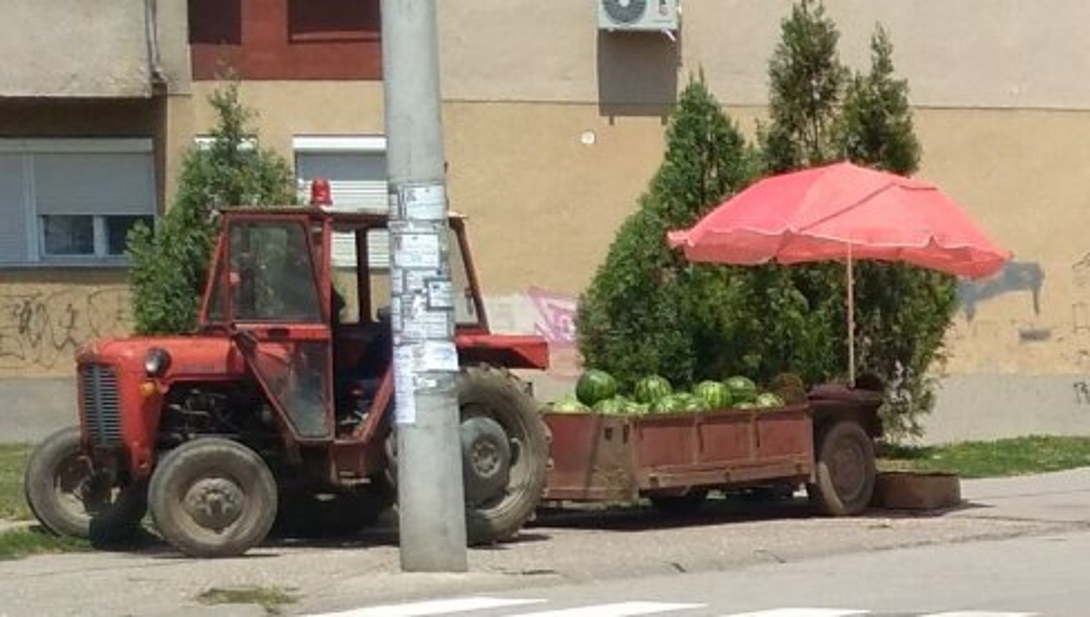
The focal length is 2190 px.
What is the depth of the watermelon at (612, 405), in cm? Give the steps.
Edges: (593, 408), (628, 405)
Actual span ≈ 26.9 cm
Apparent span = sqrt((628 - 593)^2 + (408 - 405)^2) = 35 px
Depth = focal length * actual span / apparent span = 2190 * 26.9 / 35 = 1683.2 cm
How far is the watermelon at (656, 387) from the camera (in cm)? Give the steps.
Edges: (634, 388), (672, 388)
Actual span ≈ 31.1 cm
Apparent span = 672 - 634 = 38 px
Depth = focal length * actual span / apparent span = 2190 * 31.1 / 38 = 1792.3 cm
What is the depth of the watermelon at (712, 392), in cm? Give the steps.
Edges: (693, 393), (731, 393)
Actual span ≈ 29.8 cm
Apparent span = 731 - 693 = 38 px
Depth = focal length * actual span / apparent span = 2190 * 29.8 / 38 = 1717.4 cm
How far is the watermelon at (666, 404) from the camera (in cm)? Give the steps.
Edges: (651, 405), (683, 401)
Actual span ≈ 25.3 cm
Apparent span = sqrt((683 - 651)^2 + (405 - 401)^2) = 32 px
Depth = focal length * actual span / apparent span = 2190 * 25.3 / 32 = 1731.5 cm
